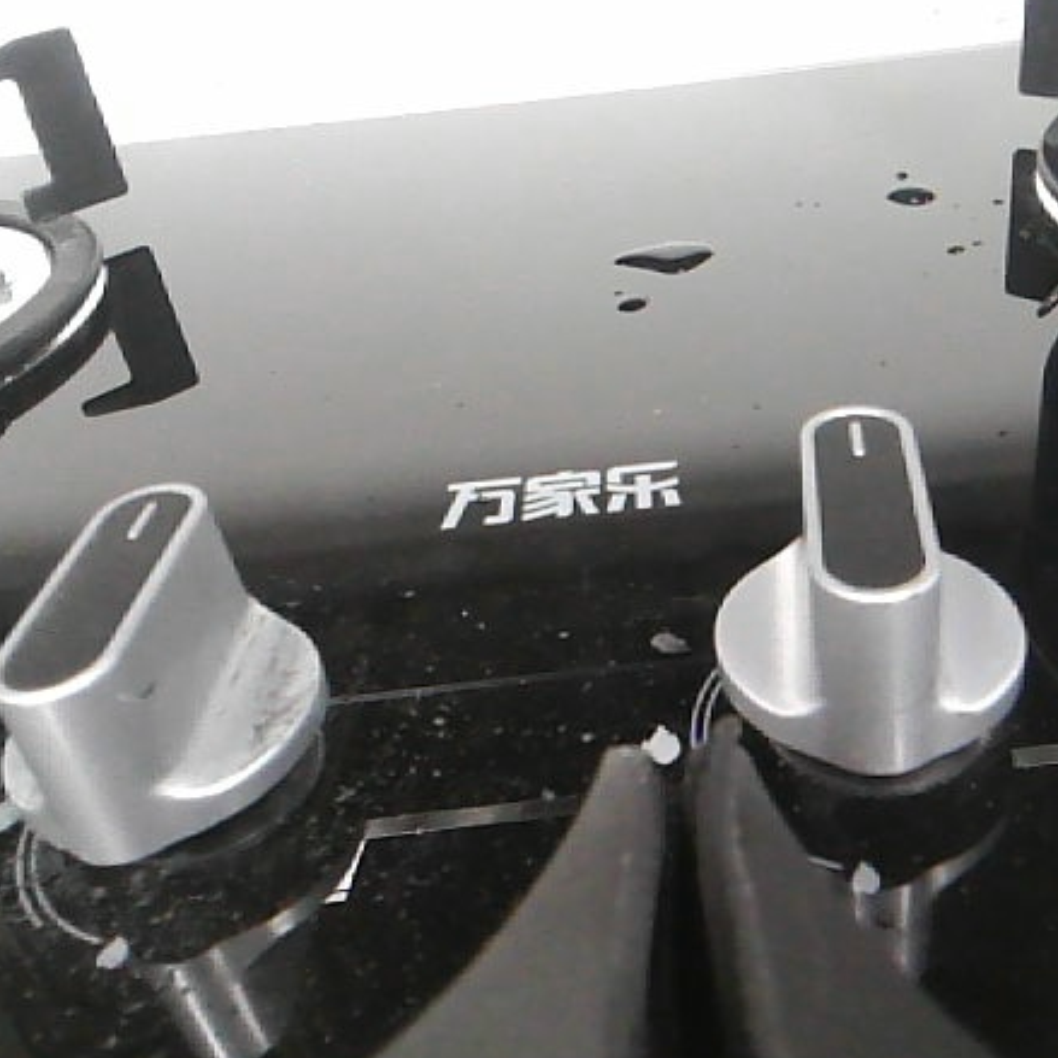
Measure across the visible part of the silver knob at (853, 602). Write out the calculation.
True span: about 3.2 cm
Edges: (724, 678), (941, 552)
Span in pixels = sqrt((941 - 724)^2 + (678 - 552)^2) = 251 px
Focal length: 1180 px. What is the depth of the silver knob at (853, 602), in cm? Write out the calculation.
Distance from the camera = focal length * true span / span in pixels = 1180 * 3.2 / 251 = 15.0 cm
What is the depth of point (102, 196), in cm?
37.5
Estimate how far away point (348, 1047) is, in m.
0.14
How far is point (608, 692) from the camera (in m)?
0.18
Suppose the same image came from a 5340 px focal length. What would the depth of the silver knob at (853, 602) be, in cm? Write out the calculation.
Distance from the camera = focal length * true span / span in pixels = 5340 * 3.2 / 251 = 68.1 cm
